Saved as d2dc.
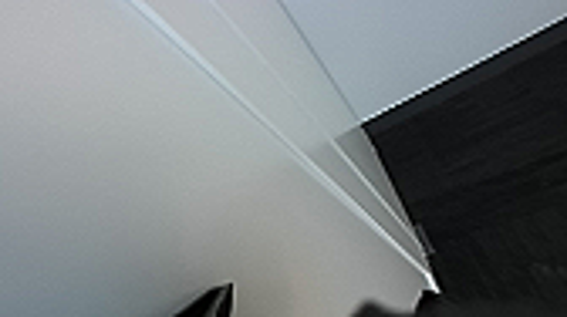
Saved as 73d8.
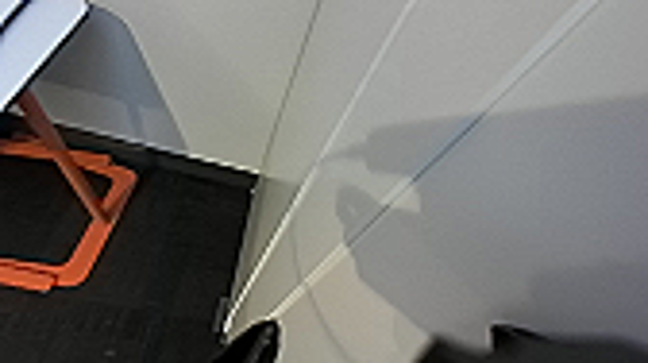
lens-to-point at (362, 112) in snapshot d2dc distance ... 121.1 cm
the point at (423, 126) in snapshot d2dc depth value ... 117.0 cm
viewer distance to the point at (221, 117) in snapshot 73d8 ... 115.6 cm
